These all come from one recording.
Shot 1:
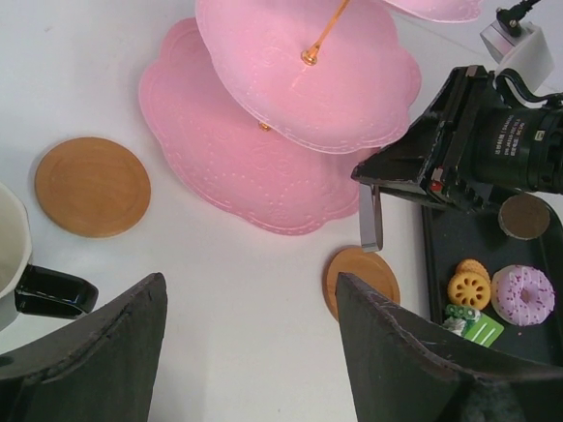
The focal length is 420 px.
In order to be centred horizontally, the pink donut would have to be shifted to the left.
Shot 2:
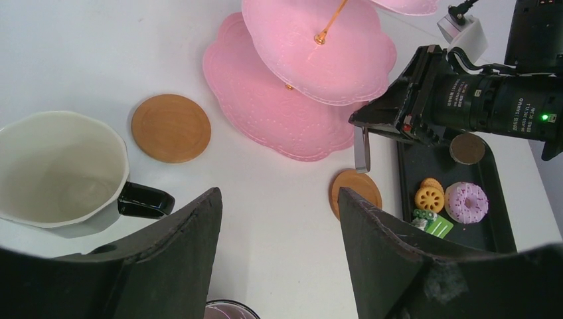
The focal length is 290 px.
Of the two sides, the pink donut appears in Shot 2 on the right.
